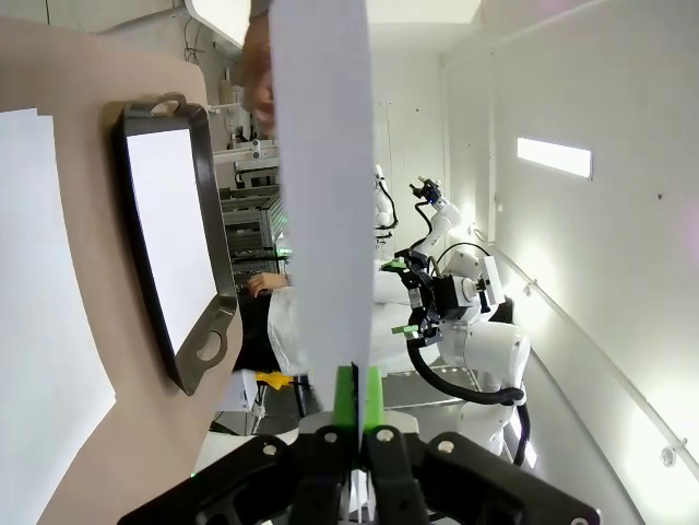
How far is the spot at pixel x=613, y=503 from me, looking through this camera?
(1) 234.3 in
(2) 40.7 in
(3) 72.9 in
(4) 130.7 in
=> (3) 72.9 in
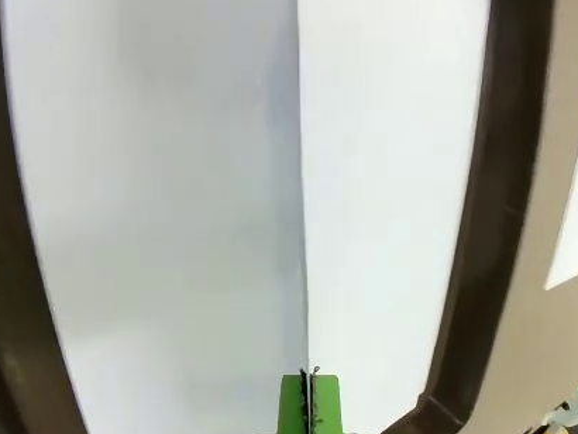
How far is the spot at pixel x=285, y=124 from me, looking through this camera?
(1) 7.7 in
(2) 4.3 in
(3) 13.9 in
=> (1) 7.7 in
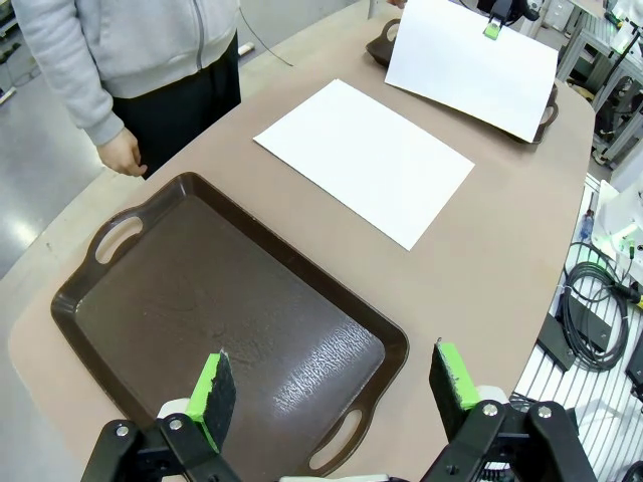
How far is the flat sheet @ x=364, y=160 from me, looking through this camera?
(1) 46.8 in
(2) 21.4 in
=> (2) 21.4 in
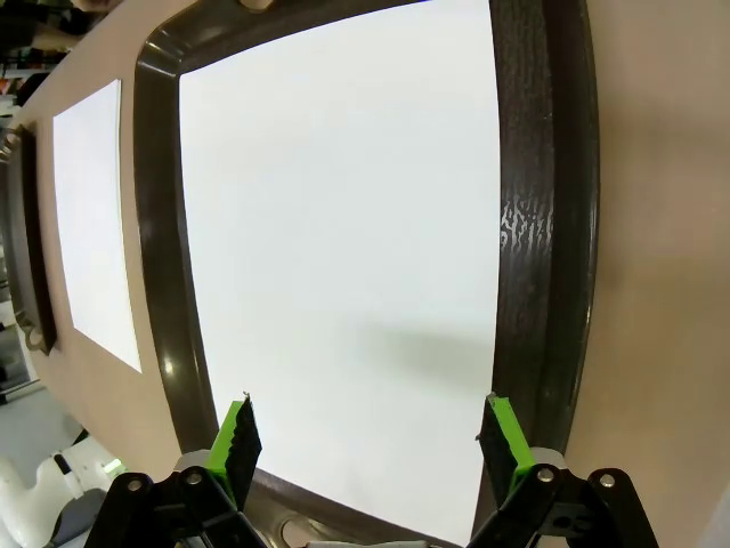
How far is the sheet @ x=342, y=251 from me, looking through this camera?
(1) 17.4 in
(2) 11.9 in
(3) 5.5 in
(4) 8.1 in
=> (4) 8.1 in
